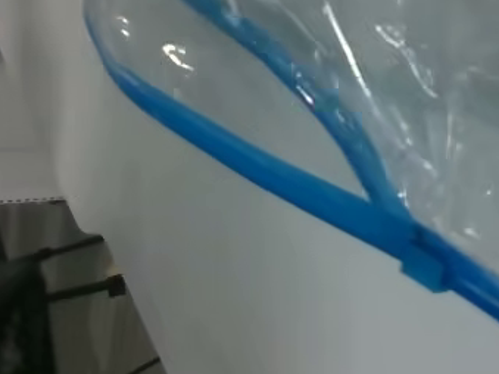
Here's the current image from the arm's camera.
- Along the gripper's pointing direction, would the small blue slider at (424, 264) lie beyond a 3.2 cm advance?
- Yes
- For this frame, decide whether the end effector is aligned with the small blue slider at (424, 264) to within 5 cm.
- Yes
